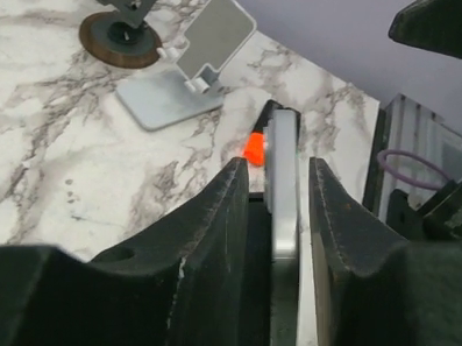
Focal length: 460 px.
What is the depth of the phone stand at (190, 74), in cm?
46.9
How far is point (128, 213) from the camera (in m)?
0.396
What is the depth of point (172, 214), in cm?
9.7
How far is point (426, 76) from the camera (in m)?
0.713
